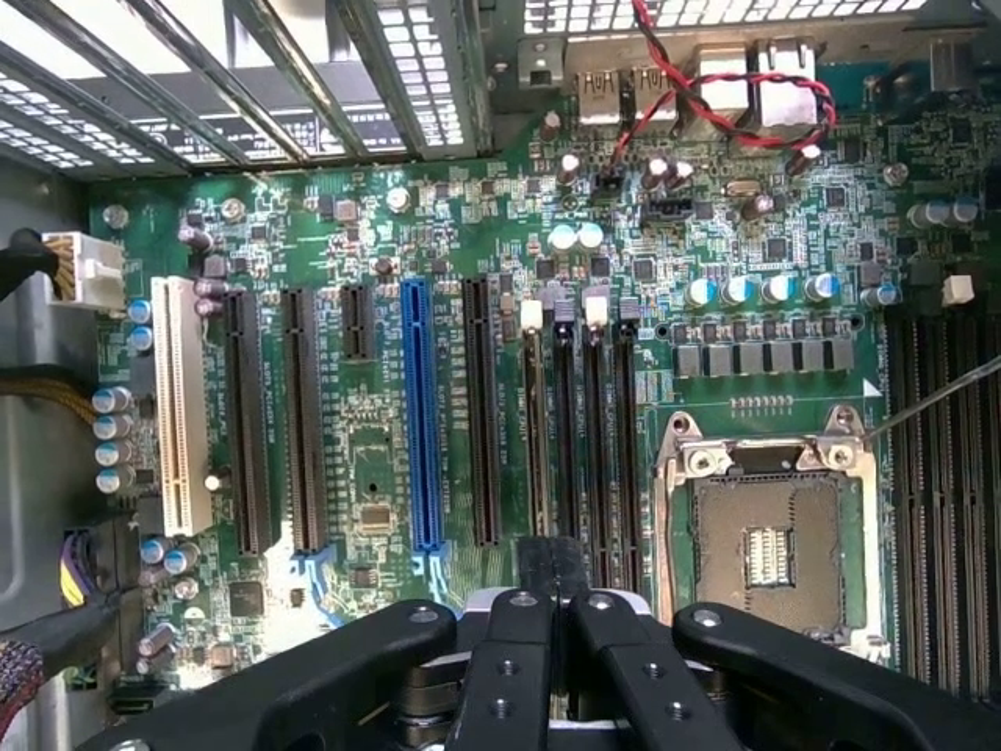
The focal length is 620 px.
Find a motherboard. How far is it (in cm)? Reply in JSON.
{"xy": [394, 371], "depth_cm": 21.7}
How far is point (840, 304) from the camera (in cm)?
21.2
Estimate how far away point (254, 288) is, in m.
0.217
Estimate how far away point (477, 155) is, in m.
0.215
